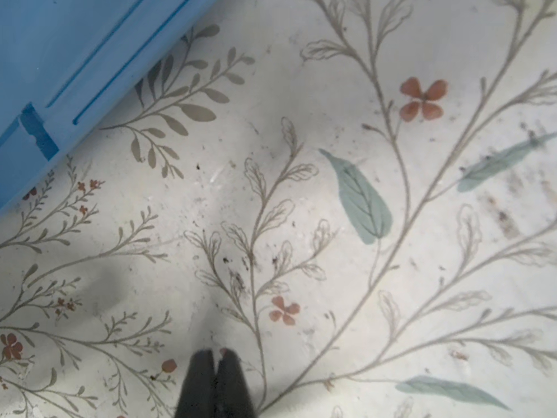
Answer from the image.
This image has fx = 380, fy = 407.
Input: Where along the depth axis is the surface at column 352, row 202, counting from the camera? Answer in cm.
Output: The depth is 13.7 cm.
Input: What's the as-the-crow-flies distance from the surface at column 73, row 82 to the surface at column 537, row 245? Answer in cm.
Output: 16.6 cm or so.
Input: Tell me the distance between the camera and the surface at column 193, row 5. Answer in cm.
Output: Close to 11.5 cm.
